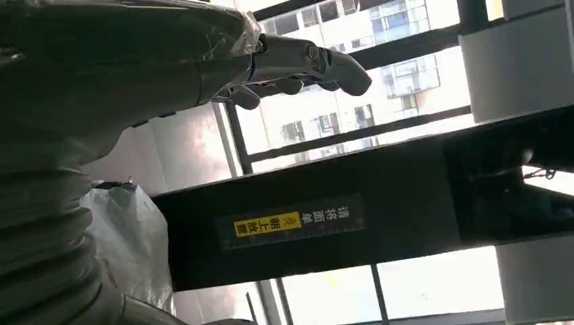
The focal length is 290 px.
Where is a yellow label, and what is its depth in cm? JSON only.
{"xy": [285, 221], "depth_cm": 38.1}
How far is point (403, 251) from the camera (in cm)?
35.7
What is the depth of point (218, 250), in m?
0.403
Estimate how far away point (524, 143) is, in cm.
31.7
